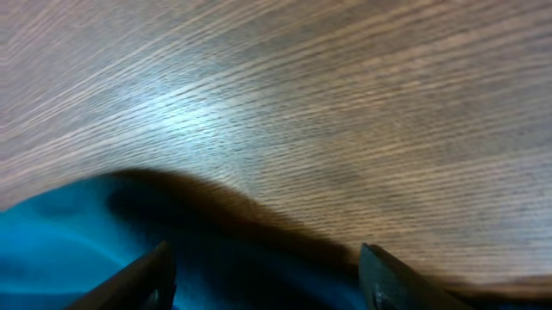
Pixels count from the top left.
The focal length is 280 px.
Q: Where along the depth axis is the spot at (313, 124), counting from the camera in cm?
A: 12.4 cm
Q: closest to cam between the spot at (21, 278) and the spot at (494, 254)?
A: the spot at (494, 254)
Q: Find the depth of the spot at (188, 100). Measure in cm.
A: 14.3 cm
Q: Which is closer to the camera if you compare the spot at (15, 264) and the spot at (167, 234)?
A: the spot at (167, 234)
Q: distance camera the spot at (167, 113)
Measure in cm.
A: 15.0 cm
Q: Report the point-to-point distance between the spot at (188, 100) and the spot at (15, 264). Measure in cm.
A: 21.0 cm
